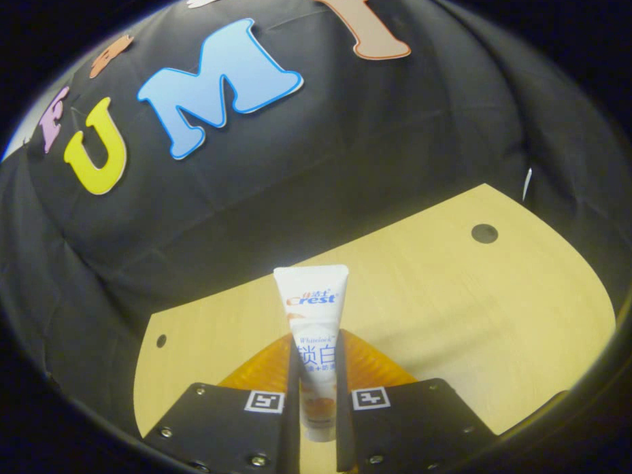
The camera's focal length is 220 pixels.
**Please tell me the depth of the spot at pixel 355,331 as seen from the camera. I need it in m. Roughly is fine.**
0.31 m

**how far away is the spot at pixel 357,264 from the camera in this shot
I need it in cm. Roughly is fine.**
42 cm

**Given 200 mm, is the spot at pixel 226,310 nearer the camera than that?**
No

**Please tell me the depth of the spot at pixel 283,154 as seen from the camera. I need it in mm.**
420 mm

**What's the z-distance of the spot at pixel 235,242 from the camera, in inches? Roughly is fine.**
21 in

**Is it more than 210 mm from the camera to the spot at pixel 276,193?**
Yes

